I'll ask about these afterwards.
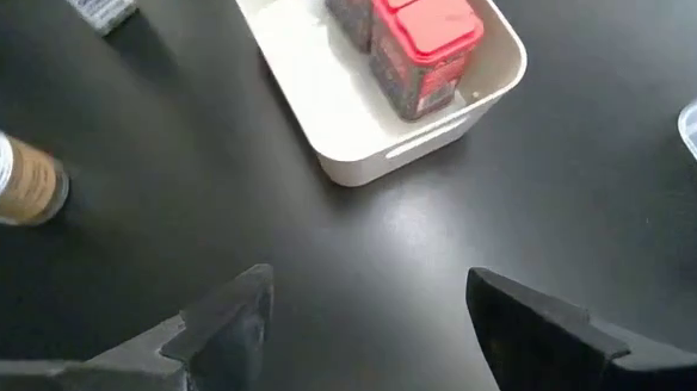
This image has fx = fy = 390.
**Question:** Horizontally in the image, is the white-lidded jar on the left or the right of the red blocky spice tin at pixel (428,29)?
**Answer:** Left.

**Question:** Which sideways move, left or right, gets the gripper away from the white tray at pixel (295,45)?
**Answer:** Right.

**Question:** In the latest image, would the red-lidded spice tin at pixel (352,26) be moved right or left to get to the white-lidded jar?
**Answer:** Left.

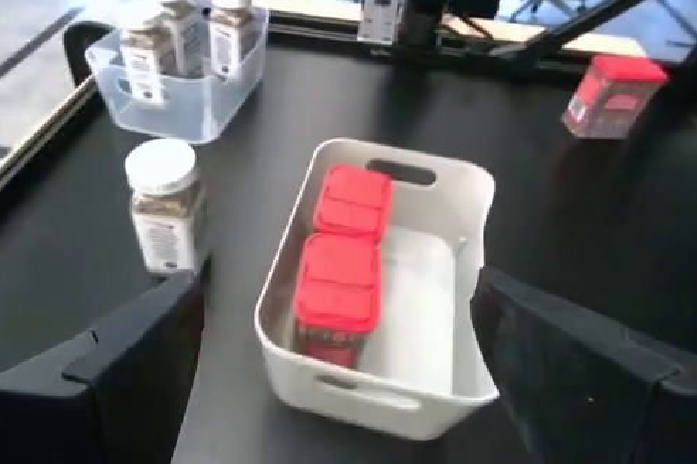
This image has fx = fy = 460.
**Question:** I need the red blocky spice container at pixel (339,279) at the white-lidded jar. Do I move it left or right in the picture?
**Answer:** Left.

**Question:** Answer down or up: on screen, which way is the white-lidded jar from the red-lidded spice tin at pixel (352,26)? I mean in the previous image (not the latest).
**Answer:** Down.

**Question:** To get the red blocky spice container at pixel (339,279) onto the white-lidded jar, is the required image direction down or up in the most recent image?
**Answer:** Up.

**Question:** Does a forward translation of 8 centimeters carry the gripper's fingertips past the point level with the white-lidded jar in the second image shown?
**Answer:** No.

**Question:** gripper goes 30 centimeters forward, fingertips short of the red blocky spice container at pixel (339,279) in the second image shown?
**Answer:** No.

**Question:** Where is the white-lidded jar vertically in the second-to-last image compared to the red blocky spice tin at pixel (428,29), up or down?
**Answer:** Down.

